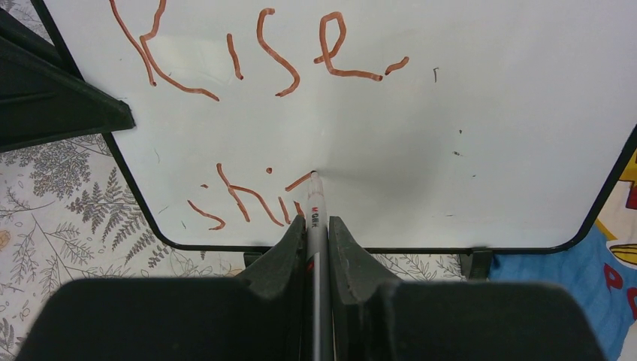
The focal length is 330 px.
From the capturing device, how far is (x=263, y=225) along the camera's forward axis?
0.773ft

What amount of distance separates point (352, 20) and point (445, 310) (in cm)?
15.4

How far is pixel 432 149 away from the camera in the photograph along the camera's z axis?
0.190 meters

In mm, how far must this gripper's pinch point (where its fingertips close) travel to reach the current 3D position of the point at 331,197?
68

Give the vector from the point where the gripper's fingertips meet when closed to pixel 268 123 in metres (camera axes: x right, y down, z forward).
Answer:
(-0.030, -0.054, 0.041)

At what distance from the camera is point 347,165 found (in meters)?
0.202

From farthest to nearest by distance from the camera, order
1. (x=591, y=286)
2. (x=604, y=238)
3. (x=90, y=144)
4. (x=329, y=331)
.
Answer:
(x=90, y=144) → (x=604, y=238) → (x=591, y=286) → (x=329, y=331)

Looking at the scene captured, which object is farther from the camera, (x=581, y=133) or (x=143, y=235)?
(x=143, y=235)

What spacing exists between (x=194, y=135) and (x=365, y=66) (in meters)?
0.109

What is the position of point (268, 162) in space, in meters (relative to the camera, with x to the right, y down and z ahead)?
(-0.033, -0.014, 0.205)

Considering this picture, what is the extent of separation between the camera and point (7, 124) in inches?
6.57

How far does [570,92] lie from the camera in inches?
6.51

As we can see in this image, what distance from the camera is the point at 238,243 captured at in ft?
0.814

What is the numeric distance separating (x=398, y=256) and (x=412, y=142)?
0.106 meters

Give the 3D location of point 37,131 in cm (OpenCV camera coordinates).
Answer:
(-15.4, -2.8, 17.5)

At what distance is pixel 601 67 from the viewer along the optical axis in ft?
0.516

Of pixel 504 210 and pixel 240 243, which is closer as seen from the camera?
pixel 504 210

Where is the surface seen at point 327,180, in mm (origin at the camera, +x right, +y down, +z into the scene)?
(3, -2, 209)

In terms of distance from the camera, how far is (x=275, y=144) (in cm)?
19.7

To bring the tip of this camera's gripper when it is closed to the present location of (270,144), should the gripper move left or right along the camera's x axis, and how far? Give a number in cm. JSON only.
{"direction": "left", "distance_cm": 3.0}

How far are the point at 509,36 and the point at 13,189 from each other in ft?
1.344

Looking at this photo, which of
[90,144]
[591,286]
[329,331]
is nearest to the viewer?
[329,331]

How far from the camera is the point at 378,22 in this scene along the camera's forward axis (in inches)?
6.12

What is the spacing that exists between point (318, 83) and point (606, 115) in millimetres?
154

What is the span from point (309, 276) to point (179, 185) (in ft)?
0.494

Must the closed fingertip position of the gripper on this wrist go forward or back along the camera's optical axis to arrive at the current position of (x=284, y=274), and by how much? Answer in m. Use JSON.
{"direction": "back", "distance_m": 0.068}

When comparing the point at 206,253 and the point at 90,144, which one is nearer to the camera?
the point at 206,253
